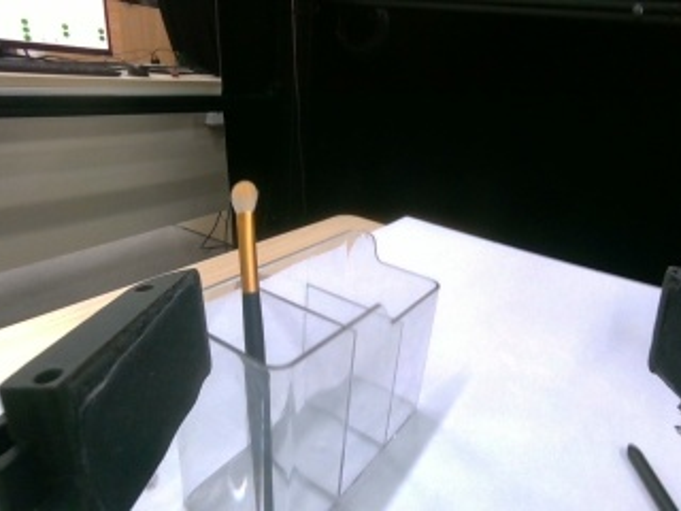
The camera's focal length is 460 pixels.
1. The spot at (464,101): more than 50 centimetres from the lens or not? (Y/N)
Y
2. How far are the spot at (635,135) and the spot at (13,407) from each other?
118.8 centimetres
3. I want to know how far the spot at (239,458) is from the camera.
17.5 centimetres
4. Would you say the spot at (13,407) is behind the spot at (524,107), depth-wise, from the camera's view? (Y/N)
N
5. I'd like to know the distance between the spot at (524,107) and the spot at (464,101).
16.0 centimetres
